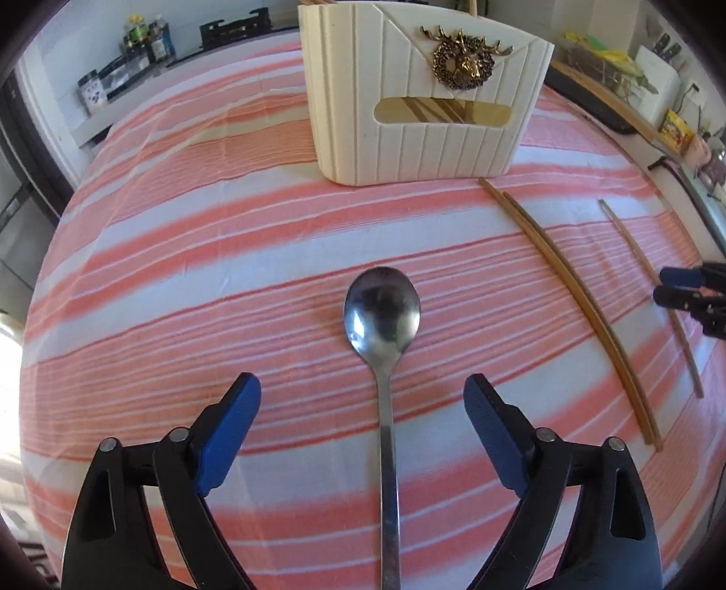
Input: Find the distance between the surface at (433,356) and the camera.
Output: roughly 12.8 centimeters
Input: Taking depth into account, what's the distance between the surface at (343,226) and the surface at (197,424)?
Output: roughly 13.0 centimeters
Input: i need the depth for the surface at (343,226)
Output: roughly 16.3 centimeters
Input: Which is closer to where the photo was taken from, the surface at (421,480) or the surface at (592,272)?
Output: the surface at (421,480)
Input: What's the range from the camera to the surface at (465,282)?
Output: roughly 14.6 centimeters
